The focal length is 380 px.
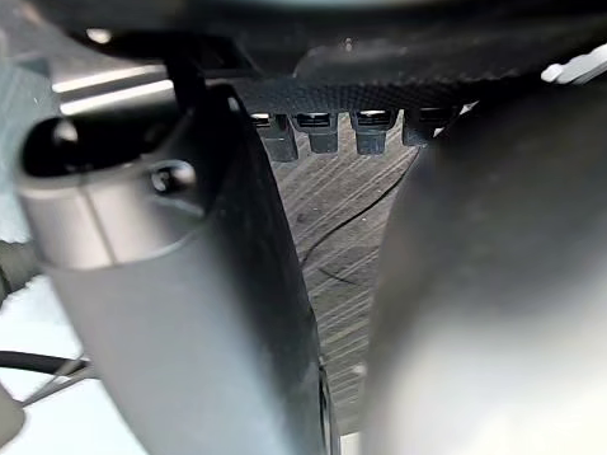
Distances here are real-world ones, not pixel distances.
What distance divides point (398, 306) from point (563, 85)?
62 millimetres

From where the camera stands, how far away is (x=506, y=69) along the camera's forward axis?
6.0cm

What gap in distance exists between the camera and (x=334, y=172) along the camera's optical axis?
24.50 inches

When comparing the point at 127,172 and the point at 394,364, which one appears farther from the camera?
the point at 394,364

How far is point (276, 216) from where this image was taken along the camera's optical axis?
0.069 meters

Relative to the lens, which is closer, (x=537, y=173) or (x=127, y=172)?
(x=127, y=172)

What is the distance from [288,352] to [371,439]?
2.4cm

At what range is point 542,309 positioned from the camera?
0.187ft

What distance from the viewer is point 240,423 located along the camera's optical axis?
0.067 metres

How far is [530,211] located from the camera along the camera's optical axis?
0.216 ft

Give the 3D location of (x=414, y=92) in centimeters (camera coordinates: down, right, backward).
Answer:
(-2.9, 2.4, -8.0)

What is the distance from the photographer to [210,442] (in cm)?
7.0

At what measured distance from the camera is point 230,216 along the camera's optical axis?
0.055m

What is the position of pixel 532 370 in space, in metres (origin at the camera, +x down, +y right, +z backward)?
(0.022, 0.035, -0.055)

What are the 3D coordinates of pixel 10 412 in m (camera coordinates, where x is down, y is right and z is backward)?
(0.089, -0.140, -0.202)

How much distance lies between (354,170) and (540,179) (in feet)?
1.797

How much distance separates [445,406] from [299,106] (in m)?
0.065

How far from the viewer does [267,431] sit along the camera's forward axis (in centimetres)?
7.0

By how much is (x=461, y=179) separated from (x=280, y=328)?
49mm

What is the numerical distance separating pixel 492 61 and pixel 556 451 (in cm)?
5.8

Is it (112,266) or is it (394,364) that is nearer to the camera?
(112,266)
